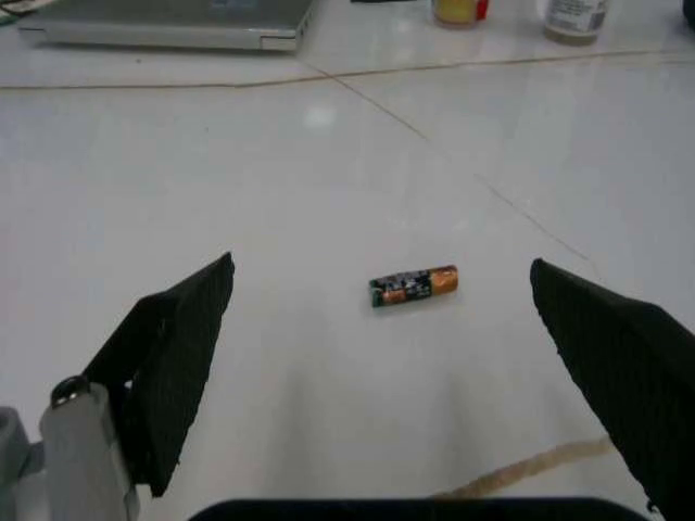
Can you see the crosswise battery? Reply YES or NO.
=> YES
